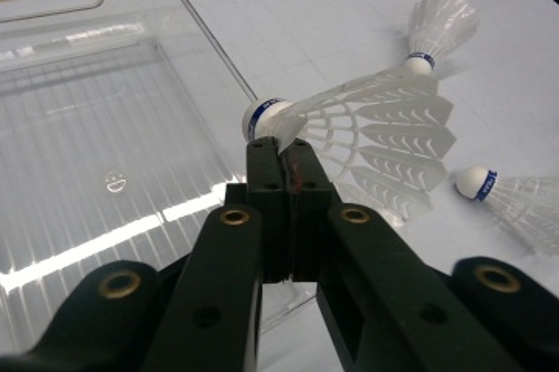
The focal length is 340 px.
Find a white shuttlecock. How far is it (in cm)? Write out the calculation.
Position in the image: (443, 19)
Opposite edges: (408, 33), (467, 39)
Apparent size = √((467 - 408)² + (39 - 33)²) = 59 px
True size ≈ 5.5 cm
Depth = focal length × true size / apparent size = 340 × 5.5 / 59 = 31.7 cm
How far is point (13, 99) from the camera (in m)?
0.239
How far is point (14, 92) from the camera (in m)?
0.242
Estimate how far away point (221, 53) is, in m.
0.299
